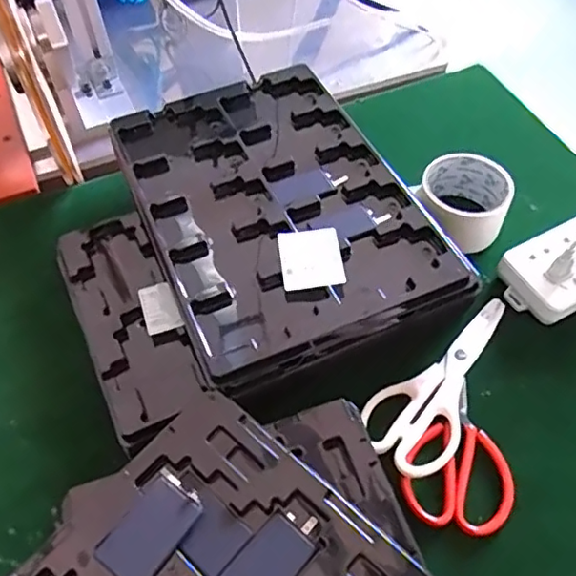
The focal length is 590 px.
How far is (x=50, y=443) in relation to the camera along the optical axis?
0.487m

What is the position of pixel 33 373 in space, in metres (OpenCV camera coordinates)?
(-0.219, 0.073, 0.511)

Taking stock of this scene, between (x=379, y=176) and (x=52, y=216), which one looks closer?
(x=379, y=176)

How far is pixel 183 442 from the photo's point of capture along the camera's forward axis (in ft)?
1.397

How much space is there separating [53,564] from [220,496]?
0.113m

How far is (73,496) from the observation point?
414mm

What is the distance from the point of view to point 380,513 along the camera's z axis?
40.8 cm

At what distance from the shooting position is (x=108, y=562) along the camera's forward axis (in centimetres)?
37.5

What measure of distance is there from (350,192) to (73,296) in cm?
27.3

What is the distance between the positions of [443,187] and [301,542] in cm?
40.0

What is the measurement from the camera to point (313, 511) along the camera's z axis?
0.399m

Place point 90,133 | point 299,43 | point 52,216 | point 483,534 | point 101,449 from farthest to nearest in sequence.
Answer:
point 299,43 > point 90,133 > point 52,216 > point 101,449 > point 483,534

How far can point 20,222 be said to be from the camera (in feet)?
2.070

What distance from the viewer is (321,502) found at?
40.1 centimetres

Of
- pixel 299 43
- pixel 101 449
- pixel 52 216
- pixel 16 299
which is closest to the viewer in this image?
pixel 101 449

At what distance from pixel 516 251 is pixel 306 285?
21.4 cm

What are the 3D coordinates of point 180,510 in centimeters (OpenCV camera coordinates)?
(-7.1, 14.7, 39.1)

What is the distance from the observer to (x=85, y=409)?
49.8cm

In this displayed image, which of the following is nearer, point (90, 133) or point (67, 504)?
point (67, 504)

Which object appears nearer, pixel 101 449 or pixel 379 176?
pixel 101 449

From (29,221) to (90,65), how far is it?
32.6cm

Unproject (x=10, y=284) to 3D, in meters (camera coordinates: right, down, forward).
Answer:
(-0.267, -0.003, 0.572)

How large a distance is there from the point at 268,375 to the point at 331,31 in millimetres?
954
